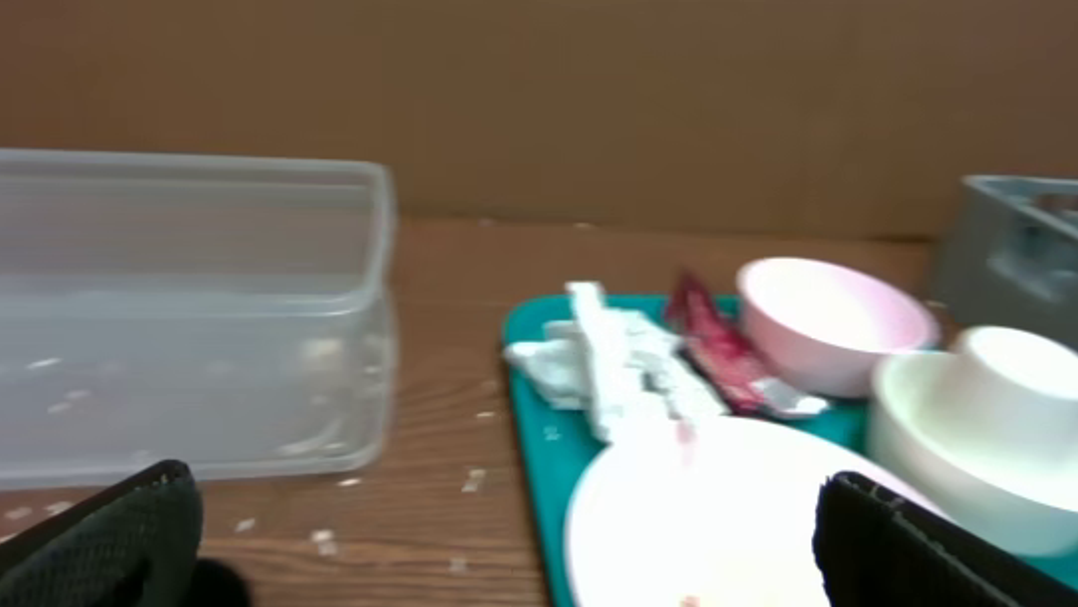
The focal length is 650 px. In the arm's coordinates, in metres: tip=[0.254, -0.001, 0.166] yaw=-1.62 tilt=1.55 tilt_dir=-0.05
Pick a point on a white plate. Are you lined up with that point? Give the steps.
White plate: at (683, 532)
Where the gripper would land, going straight down: below the image
Offset right in the image ≈ 0.098 m
Offset up in the image ≈ 0.141 m
Image right, in the arm's axes = (cos(yaw), sin(yaw)) = (cos(-1.62), sin(-1.62)) = (-0.049, -0.999)
Image up, in the arm's axes = (-sin(yaw), cos(yaw)) = (0.999, -0.049)
Move = offset right × image right + offset up × image up = 0.098 × (-0.049, -0.999) + 0.141 × (0.999, -0.049) = (0.136, -0.105) m
Target = tip + move = (0.254, -0.001) + (0.136, -0.105) = (0.390, -0.106) m
Length of the move = √(0.136² + (-0.105)²) = 0.172 m
Lined up (within 0.02 m)? 0.172 ≥ 0.02, so no
